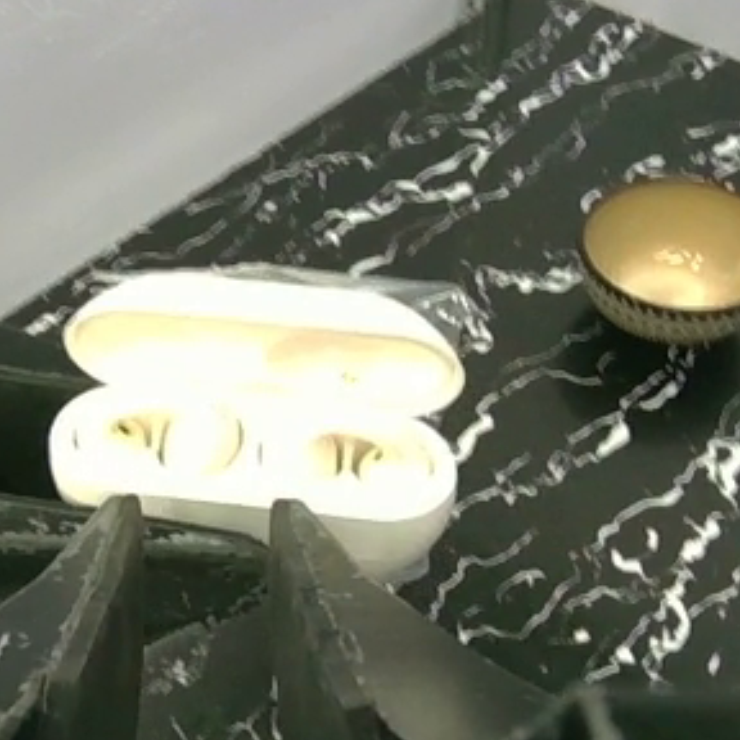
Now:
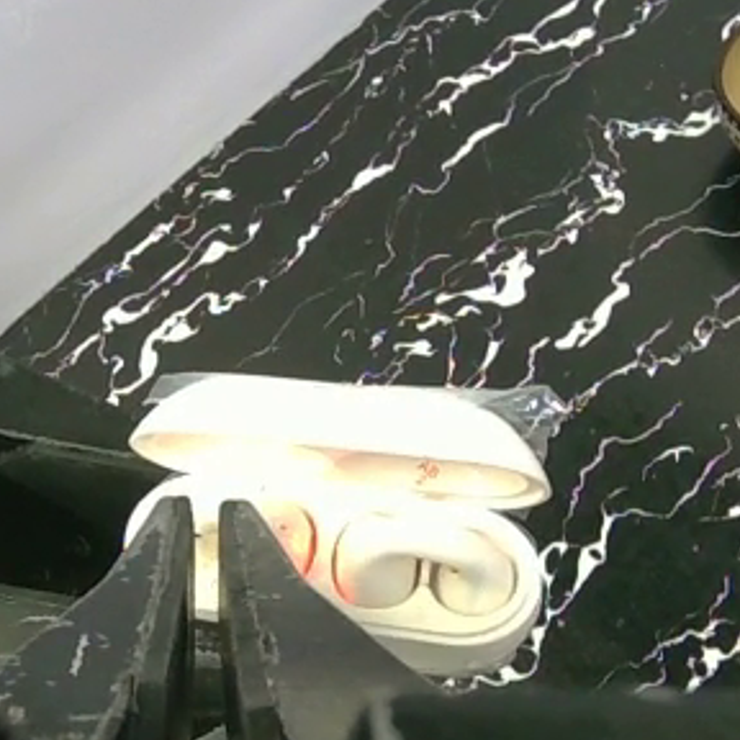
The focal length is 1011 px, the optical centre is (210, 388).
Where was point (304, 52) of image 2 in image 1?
[203, 172]
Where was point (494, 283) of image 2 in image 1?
hidden
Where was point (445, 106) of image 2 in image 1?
[332, 237]
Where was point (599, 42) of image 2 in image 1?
[476, 198]
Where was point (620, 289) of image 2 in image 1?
[484, 420]
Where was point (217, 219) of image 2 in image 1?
hidden
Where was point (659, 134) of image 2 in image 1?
[525, 286]
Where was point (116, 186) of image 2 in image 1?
[7, 273]
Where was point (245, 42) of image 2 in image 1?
[149, 154]
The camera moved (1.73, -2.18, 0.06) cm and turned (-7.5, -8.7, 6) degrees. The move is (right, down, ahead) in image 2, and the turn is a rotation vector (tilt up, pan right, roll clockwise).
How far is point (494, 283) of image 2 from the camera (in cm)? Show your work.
Match in image 1: hidden, so can't triangulate
Depth ≈ 57.1 cm
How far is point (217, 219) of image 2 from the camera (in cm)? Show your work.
Match in image 1: hidden, so can't triangulate
Depth ≈ 67.0 cm
